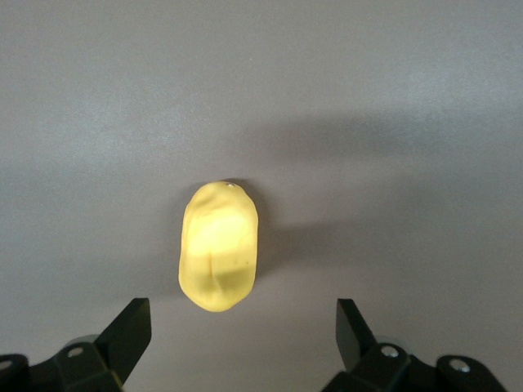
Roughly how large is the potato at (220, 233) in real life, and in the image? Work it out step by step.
True size ≈ 8.4 cm
Edges: (213, 311), (225, 182)
Size in pixels = √((225 − 213)² + (311 − 182)²) = 130 px
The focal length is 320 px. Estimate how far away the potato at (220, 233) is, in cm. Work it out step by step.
Distance = focal length × true size ÷ size in pixels = 320 × 8.4 ÷ 130 = 20.7 cm
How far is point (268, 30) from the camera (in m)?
0.210
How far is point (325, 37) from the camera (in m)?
0.211
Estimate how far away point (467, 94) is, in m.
0.218
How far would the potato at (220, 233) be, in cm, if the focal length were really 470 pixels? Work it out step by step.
Distance = focal length × true size ÷ size in pixels = 470 × 8.4 ÷ 130 = 30.4 cm
